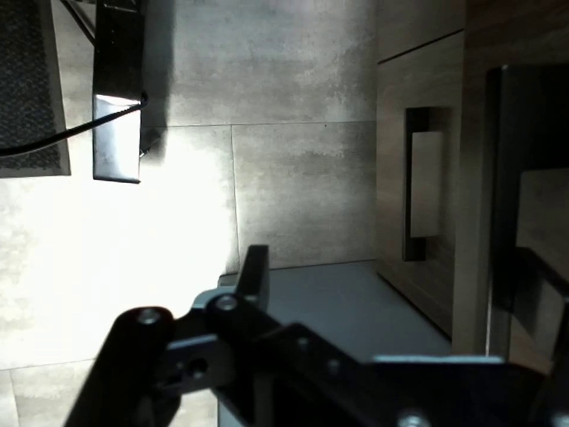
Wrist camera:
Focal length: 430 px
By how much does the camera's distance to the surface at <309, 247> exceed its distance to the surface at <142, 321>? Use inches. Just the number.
32.2

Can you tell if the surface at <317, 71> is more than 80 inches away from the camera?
No.

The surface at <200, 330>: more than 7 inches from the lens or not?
No.

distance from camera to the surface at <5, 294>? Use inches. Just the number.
33.3

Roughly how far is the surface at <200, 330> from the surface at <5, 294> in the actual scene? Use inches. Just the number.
35.4

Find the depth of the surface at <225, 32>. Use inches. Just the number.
32.2

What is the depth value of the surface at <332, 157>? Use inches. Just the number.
35.3

